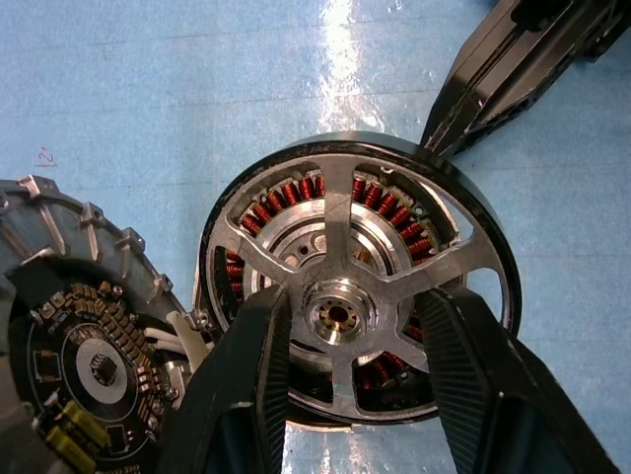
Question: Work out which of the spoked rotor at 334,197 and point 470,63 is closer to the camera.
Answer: the spoked rotor at 334,197

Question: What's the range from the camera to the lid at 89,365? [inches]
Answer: ~3.5 in

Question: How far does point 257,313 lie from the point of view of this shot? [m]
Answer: ~0.085 m

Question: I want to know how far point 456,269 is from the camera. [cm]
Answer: ~9.2 cm

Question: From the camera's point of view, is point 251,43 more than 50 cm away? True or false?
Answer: false

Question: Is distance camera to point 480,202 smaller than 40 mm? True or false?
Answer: false

